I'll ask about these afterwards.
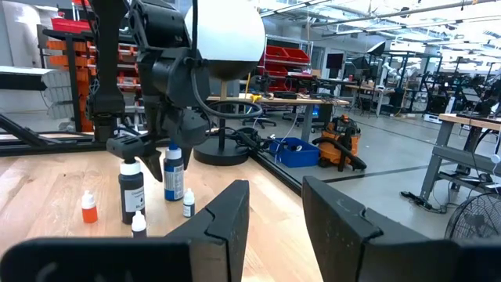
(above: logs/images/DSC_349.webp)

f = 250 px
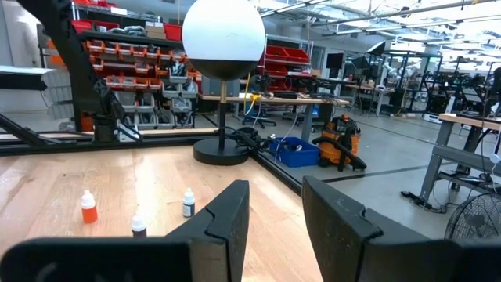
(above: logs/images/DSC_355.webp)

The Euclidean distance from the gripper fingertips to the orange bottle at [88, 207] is 0.38m.
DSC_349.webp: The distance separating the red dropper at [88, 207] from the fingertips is 0.38m.
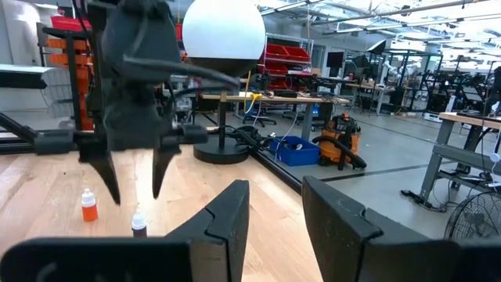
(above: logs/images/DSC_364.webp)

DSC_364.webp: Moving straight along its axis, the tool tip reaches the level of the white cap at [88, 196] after 0.23m.
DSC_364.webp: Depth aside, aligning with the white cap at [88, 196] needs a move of 0.26m left and 0.15m down.
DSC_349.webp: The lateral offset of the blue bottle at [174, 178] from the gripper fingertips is 0.15m left.
